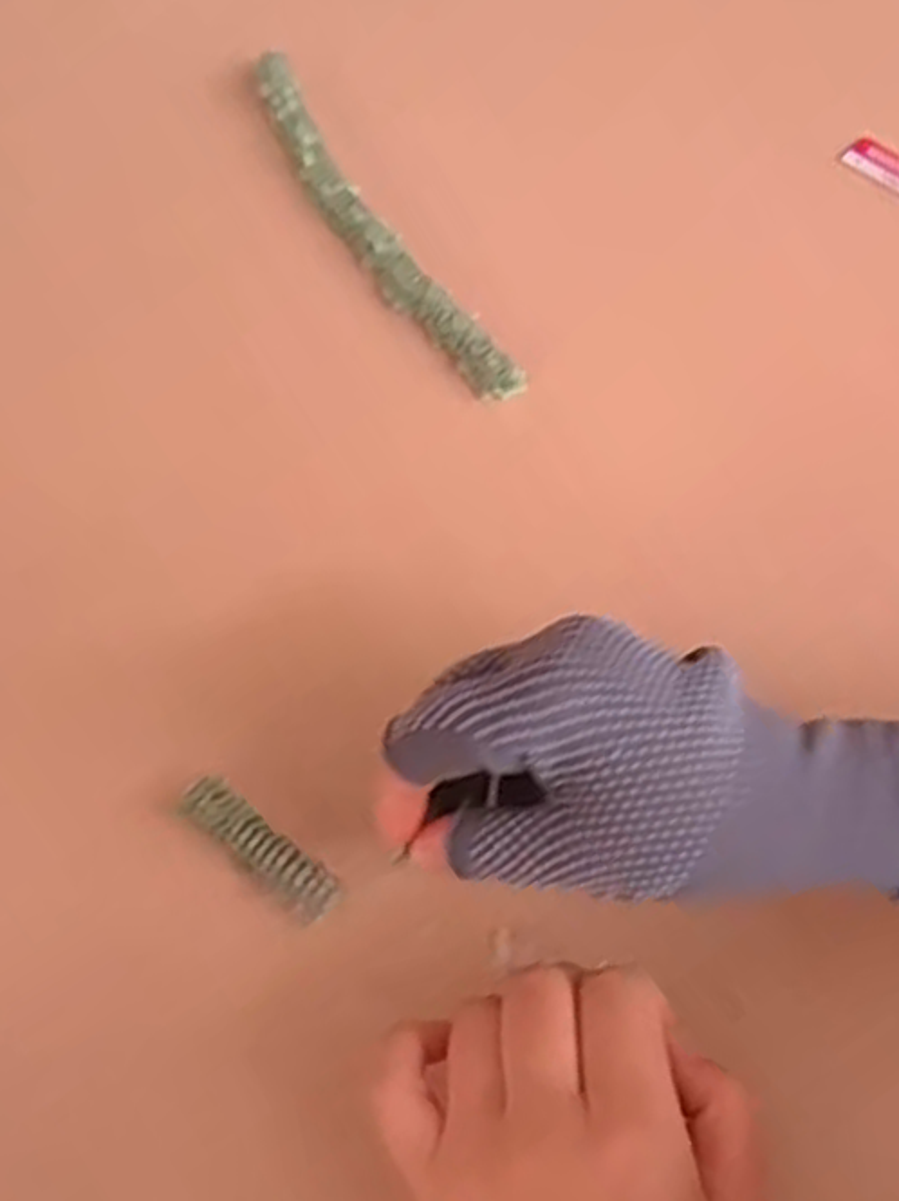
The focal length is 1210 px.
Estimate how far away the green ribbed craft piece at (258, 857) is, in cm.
39.8
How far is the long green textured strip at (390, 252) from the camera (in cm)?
51.1
